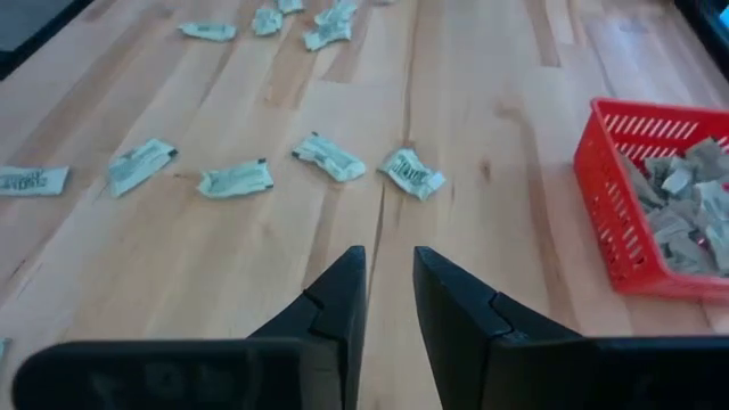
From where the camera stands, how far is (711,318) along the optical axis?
0.810 ft

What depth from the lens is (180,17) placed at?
1.367ft

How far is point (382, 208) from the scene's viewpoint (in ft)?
0.930

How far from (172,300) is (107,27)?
33.7 cm

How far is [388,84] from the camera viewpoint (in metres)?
0.369

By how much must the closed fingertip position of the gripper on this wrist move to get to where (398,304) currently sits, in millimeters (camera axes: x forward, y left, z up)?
(132, -13, -47)

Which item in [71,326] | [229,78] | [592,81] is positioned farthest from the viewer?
[592,81]

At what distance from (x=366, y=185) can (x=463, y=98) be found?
0.479 ft

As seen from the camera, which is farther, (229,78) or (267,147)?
(229,78)

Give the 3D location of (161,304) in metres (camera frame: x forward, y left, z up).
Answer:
(0.233, 0.127, -0.064)

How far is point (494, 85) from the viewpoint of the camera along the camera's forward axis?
37.7 cm

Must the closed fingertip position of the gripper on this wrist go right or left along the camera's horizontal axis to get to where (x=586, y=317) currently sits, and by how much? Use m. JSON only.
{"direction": "right", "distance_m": 0.138}

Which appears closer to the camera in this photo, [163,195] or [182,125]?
[163,195]

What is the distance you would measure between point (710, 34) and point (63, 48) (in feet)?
2.387

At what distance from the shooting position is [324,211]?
27.9 cm

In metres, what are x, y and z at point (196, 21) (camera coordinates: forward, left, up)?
(0.414, 0.186, 0.206)

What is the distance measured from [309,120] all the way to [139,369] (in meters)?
0.313

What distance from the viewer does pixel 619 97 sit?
37.9cm

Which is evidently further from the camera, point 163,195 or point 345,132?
point 345,132

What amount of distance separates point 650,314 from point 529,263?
0.272 feet

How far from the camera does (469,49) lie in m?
0.412

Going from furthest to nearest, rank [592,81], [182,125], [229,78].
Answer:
[592,81] > [229,78] > [182,125]

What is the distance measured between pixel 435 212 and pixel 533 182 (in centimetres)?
9.2

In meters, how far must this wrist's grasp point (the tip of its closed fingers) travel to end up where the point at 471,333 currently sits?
0.045

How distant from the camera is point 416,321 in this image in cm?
23.5

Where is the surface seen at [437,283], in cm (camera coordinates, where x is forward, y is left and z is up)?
(8.2, -1.7, -1.8)

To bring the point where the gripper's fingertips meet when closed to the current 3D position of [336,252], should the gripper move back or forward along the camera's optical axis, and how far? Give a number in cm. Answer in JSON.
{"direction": "forward", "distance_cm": 15.1}
